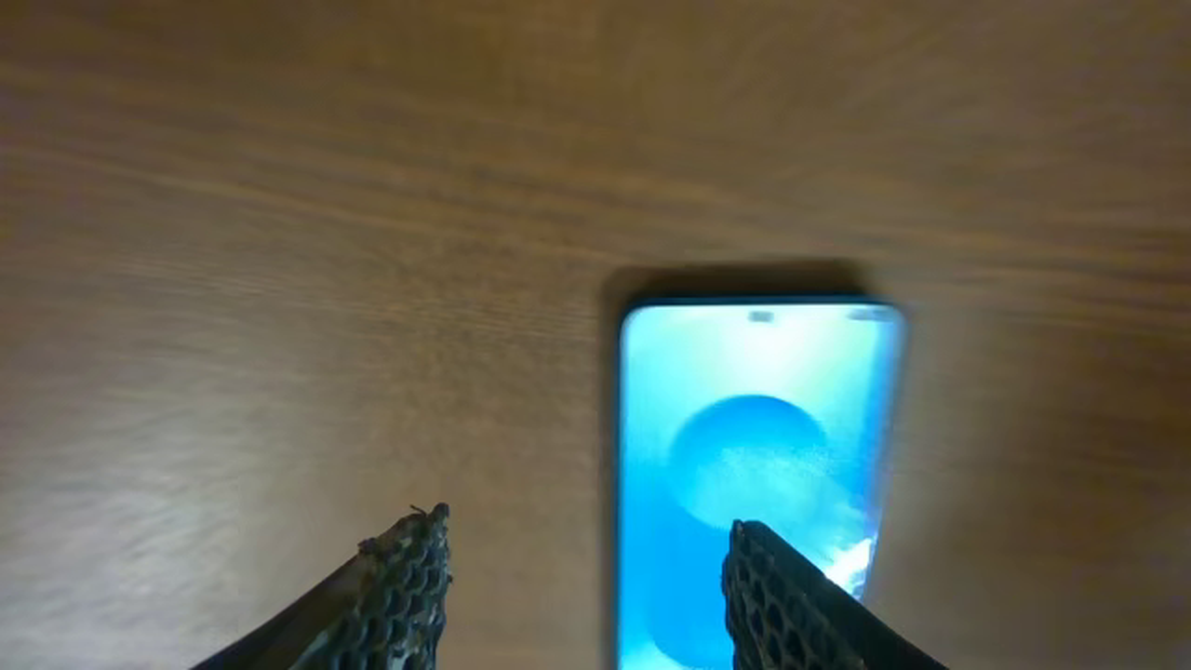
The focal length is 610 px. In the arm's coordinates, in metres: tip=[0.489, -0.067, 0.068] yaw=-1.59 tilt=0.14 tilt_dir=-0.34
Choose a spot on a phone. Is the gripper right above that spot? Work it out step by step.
Phone: at (758, 378)
Spot straight below the gripper: (581, 372)
Gap right in the image ≈ 0.047 m
Gap up in the image ≈ 0.002 m
Image right, in the arm's axes = (cos(yaw), sin(yaw)) = (cos(-1.59), sin(-1.59)) = (-0.019, -1.000)
Image up, in the arm's axes = (-sin(yaw), cos(yaw)) = (1.000, -0.019)
Move = gap right × image right + gap up × image up = 0.047 × (-0.019, -1.000) + 0.002 × (1.000, -0.019) = (0.001, -0.047) m
Goal = tip + move = (0.489, -0.067) + (0.001, -0.047) = (0.490, -0.114) m
Length of the move = √(0.001² + (-0.047)²) = 0.047 m
Lined up (within 0.02 m)? 0.047 ≥ 0.02, so no
